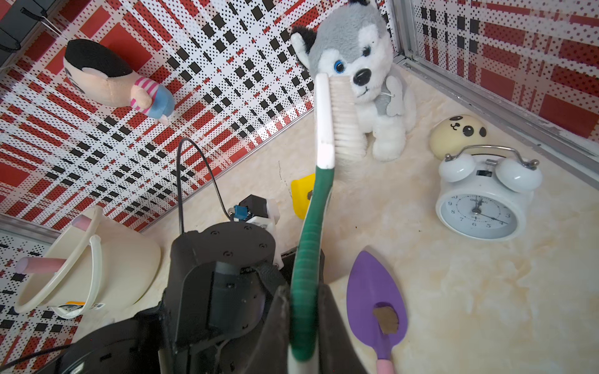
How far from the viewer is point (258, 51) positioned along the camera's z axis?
1.706ft

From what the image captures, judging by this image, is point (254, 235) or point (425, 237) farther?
point (425, 237)

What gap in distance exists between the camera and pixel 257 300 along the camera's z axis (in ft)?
0.499

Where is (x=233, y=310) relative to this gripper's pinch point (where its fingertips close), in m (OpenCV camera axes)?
(-0.047, 0.031, 0.049)

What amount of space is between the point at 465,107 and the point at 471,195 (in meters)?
0.222

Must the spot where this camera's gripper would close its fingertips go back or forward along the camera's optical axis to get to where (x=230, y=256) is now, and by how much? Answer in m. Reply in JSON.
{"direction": "forward", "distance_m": 0.047}

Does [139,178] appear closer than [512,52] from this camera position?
No

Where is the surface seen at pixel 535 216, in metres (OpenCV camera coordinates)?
(0.265, 0.035, 0.236)

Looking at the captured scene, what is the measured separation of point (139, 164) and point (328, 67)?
64.3 cm

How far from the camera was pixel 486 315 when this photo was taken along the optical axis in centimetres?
21.6

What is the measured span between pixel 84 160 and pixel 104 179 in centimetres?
7.0

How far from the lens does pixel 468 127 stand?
28.7cm

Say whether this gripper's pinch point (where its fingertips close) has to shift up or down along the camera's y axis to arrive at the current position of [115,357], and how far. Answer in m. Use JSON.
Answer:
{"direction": "down", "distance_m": 0.054}

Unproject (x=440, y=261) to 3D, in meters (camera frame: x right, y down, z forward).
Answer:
(0.171, 0.089, 0.259)

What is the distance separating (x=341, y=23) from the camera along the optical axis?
252 mm

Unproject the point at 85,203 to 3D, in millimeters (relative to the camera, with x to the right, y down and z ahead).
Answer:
(-691, 60, 668)

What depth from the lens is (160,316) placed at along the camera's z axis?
0.174 m

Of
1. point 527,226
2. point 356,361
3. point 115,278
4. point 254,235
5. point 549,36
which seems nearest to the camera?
point 356,361

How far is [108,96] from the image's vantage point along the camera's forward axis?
394 mm

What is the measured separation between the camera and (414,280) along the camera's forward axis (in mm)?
262

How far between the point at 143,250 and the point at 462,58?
32.90 inches

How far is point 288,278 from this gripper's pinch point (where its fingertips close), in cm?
15.2

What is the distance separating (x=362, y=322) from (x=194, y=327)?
0.205m

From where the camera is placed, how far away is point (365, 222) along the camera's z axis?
0.335 meters

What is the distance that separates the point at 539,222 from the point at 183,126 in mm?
727

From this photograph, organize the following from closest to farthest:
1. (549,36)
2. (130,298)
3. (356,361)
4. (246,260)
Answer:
1. (356,361)
2. (246,260)
3. (549,36)
4. (130,298)

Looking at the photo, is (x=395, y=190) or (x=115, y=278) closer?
(x=395, y=190)
